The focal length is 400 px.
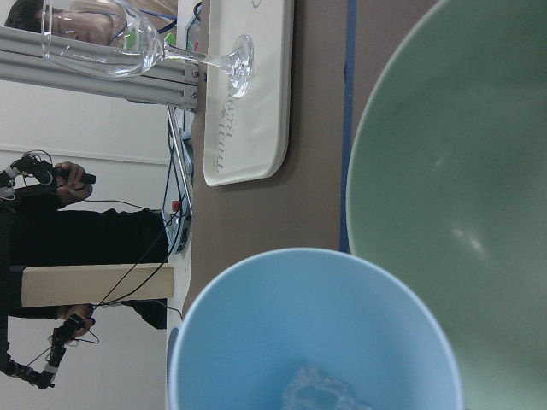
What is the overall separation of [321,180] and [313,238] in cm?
4.5

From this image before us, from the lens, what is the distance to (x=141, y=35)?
38.8 centimetres

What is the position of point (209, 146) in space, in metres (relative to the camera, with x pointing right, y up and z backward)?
(-0.086, 0.081, -0.531)

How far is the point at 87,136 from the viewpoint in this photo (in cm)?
232.9

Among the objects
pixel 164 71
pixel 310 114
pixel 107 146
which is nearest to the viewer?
pixel 310 114

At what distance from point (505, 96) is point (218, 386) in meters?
0.161

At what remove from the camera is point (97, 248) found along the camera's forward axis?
150.3 centimetres

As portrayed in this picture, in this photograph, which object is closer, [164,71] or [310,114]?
[310,114]

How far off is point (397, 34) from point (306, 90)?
0.103 m

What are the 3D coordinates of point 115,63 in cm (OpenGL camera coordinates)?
(-15.7, 14.3, -39.4)

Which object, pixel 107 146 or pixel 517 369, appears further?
pixel 107 146

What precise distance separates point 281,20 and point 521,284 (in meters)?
0.308

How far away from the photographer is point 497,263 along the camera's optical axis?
0.165 meters

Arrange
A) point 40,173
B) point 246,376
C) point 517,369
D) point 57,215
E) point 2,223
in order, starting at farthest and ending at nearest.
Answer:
point 57,215, point 40,173, point 2,223, point 246,376, point 517,369

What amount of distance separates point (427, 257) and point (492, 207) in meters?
0.034

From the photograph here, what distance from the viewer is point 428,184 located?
7.09 inches

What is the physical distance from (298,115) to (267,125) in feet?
0.187

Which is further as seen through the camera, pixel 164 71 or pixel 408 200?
pixel 164 71

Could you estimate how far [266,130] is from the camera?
0.387 metres

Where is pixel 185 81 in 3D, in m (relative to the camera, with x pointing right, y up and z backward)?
(-0.134, 0.191, -0.603)

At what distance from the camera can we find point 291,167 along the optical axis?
1.128 ft

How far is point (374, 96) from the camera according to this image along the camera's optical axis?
0.162 meters

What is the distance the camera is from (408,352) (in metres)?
0.138
